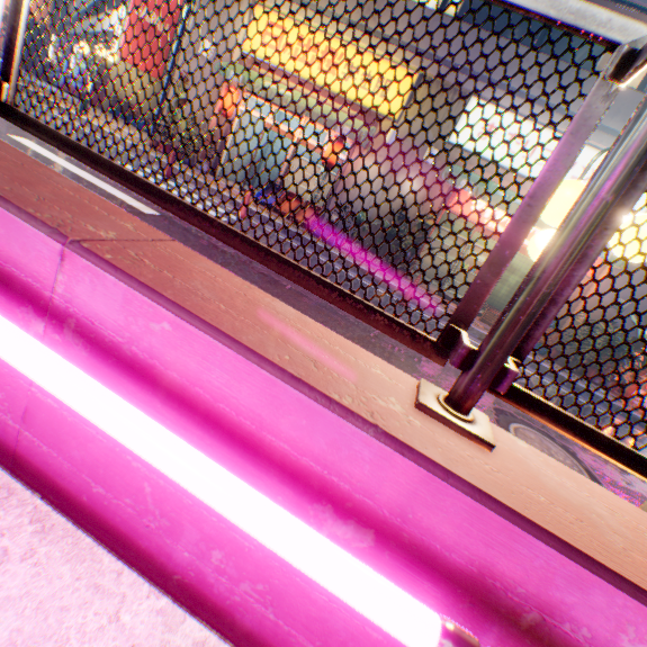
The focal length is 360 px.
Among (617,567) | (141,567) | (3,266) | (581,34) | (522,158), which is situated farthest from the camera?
(522,158)

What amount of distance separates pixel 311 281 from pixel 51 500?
126cm

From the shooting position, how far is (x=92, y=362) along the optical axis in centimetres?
118

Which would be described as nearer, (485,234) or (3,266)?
(3,266)

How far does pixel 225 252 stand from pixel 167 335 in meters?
5.27

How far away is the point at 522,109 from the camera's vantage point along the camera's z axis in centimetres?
921

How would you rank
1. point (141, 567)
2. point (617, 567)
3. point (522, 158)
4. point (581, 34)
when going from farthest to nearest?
point (522, 158) → point (141, 567) → point (581, 34) → point (617, 567)

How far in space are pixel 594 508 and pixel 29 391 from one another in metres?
1.88

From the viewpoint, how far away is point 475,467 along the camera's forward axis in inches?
38.7

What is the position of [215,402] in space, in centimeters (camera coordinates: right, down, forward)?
(-31, 23, 107)

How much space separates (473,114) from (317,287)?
35.7 feet

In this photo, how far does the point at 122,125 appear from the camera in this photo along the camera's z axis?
46.7ft

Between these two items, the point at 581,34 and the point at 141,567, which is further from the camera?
the point at 141,567

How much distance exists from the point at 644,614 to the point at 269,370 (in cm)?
105

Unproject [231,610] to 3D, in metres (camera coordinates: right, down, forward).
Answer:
(-0.30, 0.94, 1.23)

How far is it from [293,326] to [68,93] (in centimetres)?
2079

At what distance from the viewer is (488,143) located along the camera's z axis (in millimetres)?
1163

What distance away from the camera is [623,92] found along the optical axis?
27.9ft

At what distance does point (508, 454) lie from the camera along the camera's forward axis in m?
1.14

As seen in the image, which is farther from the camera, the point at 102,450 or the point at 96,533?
the point at 96,533

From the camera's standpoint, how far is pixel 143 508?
1255mm

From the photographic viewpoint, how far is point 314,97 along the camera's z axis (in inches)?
435

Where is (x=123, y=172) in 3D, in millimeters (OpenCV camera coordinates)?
(-875, -664, 1585)
